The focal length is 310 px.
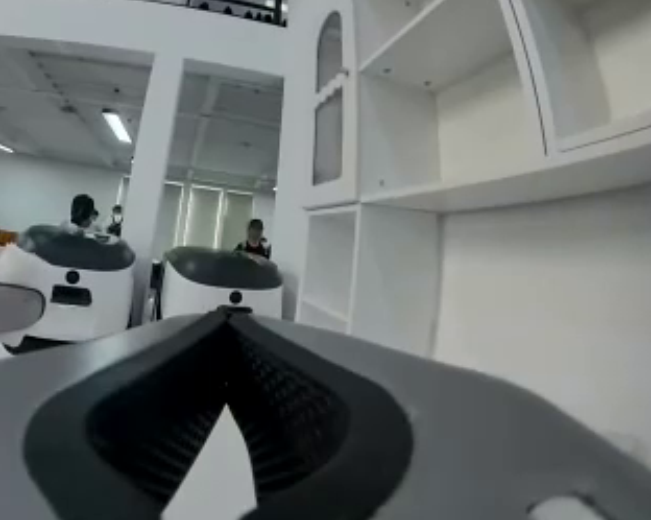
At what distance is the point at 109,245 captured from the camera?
1.079 metres

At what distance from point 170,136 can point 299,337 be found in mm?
1988

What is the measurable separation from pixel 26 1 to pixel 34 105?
205.0 centimetres

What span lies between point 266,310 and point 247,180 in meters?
4.061

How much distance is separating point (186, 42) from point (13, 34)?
1306 mm

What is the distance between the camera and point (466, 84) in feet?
2.245

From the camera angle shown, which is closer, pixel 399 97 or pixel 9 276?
pixel 9 276

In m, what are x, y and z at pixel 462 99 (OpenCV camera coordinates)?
(0.348, -0.359, 0.704)

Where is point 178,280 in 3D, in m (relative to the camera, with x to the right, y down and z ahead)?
(-0.576, 0.106, 1.203)

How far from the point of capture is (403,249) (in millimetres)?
747

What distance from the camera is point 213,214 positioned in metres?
4.901

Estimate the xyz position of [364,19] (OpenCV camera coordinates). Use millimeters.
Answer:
(134, -589, 671)

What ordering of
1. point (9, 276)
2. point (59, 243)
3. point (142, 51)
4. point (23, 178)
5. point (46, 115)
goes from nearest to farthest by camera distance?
point (9, 276) < point (59, 243) < point (142, 51) < point (46, 115) < point (23, 178)

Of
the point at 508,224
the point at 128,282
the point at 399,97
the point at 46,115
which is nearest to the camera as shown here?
the point at 508,224

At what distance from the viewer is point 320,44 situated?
2.714ft

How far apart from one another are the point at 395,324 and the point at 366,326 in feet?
0.256

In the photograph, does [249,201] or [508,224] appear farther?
[249,201]

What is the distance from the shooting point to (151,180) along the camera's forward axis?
1661mm

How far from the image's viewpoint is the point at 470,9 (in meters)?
0.443

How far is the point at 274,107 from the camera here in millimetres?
2713

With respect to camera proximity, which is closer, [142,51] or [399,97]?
[399,97]

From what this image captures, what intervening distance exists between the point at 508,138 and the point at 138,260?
1805 mm

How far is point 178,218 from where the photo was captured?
15.307 feet
